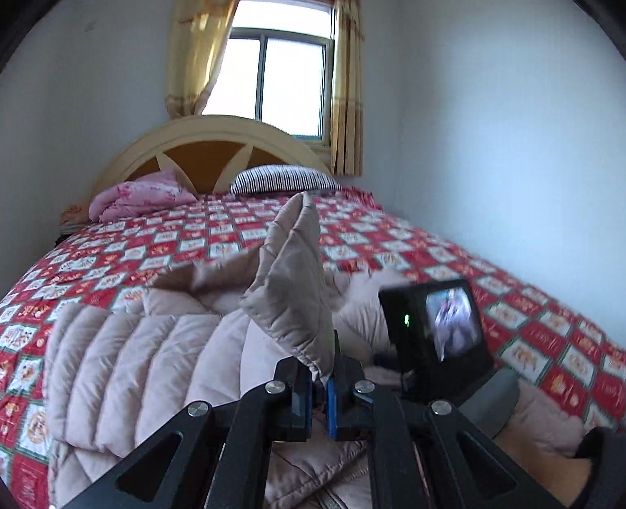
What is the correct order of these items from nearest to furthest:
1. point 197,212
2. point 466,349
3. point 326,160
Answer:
point 466,349, point 197,212, point 326,160

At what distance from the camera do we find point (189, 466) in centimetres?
3.8

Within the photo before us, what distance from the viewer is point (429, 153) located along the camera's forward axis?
1.67 m

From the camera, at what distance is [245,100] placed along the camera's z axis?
58.67 inches

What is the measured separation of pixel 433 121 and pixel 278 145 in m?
1.16

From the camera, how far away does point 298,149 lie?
5.262ft

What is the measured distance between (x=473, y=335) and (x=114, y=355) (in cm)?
31.6

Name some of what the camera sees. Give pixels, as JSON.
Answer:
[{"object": "garment", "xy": [291, 277]}]

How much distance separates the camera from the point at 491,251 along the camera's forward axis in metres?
1.29

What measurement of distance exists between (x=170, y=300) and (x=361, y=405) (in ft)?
0.93

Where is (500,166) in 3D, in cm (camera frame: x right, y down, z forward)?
(111.5, -55.1, 113.1)

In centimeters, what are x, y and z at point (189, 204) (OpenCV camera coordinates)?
(-62.2, -26.3, 115.4)

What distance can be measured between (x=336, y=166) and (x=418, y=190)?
0.70 metres

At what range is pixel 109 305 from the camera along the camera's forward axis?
31.8cm

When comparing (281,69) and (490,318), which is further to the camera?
(281,69)

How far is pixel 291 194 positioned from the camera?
53.26 inches

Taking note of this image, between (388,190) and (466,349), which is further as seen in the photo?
(388,190)

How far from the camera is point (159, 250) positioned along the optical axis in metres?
0.57
